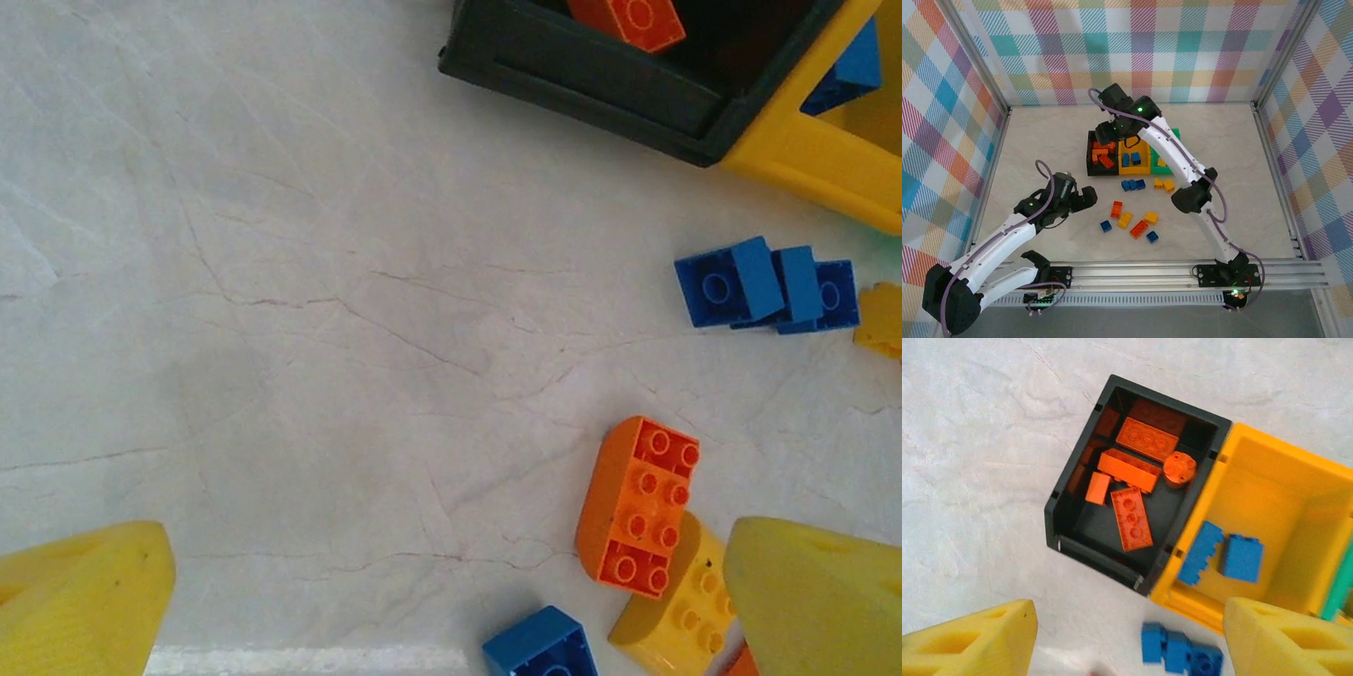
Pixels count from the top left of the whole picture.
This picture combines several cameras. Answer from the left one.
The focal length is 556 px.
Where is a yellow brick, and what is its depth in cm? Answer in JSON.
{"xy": [675, 608], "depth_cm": 21.1}
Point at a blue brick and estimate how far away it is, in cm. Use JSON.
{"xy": [539, 652], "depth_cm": 18.3}
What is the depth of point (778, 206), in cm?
27.4
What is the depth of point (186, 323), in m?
0.17
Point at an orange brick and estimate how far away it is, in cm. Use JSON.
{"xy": [639, 508], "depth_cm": 20.7}
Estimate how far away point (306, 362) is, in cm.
18.6
